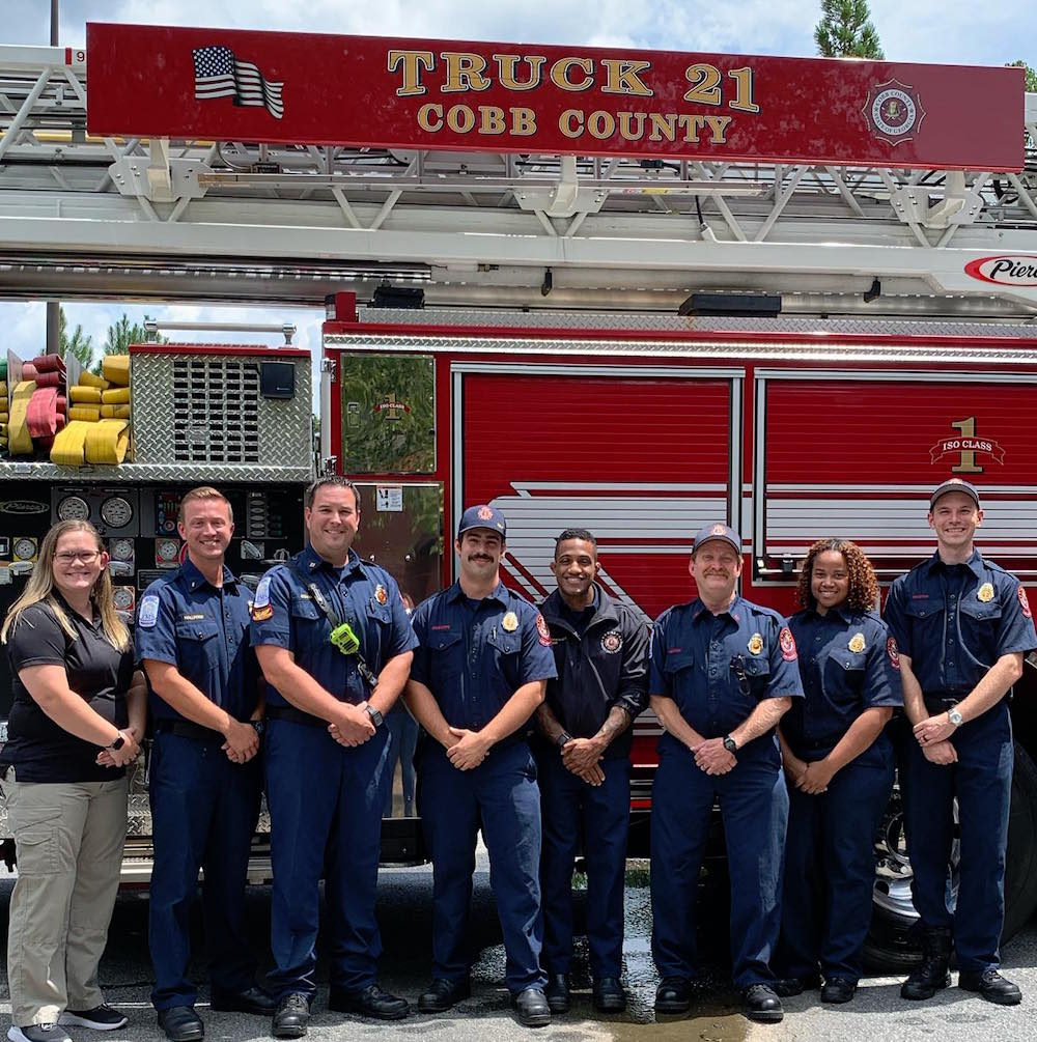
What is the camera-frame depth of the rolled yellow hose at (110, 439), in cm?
469.1
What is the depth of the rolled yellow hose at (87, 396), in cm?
490.2
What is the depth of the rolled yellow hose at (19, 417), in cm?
474.2
